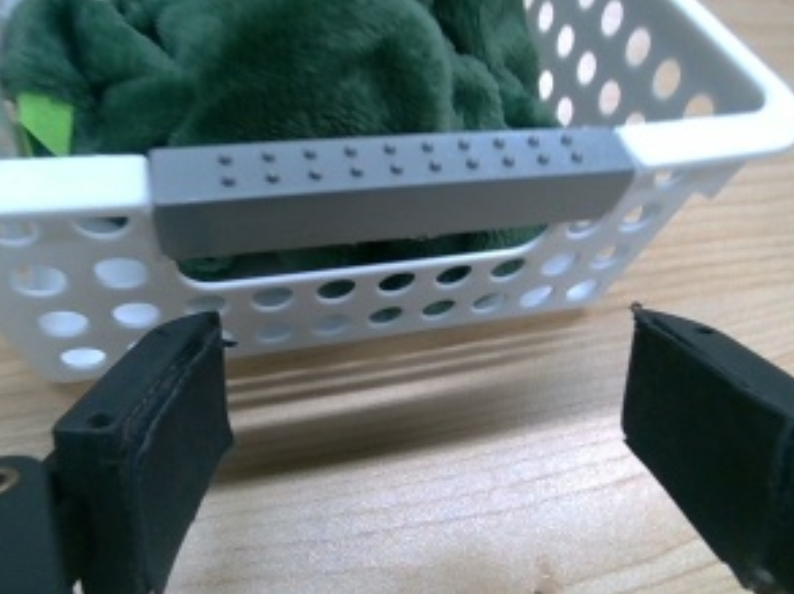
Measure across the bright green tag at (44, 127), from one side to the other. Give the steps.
Real span: about 1.3 cm
Opposite edges: (44, 96), (44, 145)
Apparent span = 145 - 96 = 49 px
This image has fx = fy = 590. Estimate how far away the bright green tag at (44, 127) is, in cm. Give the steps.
Distance = focal length * real span / apparent span = 590 * 1.3 / 49 = 15.7 cm
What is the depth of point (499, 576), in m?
0.131
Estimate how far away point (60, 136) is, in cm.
15.3
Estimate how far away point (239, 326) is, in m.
0.136
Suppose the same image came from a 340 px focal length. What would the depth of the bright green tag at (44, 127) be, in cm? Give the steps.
Distance = focal length * real span / apparent span = 340 * 1.3 / 49 = 9.0 cm
